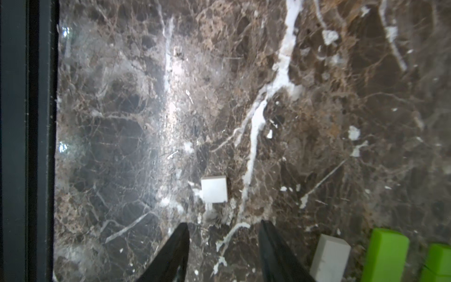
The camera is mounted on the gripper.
Question: Which side edge of the image, left or right, would the pale grey rectangular usb drive at (x=331, y=253) reach first if pushed sideways along the shortest route out?
Answer: right

Question: A person faces the camera. To push the small white square plastic cap at (x=214, y=189) toward the pale grey rectangular usb drive at (x=331, y=253), which way should they slide it, their right or left?
Answer: left

Question: Suppose the bright green drive at (x=385, y=256) gets bumped leftward in the photo. Does that move it toward the centre?
Answer: yes

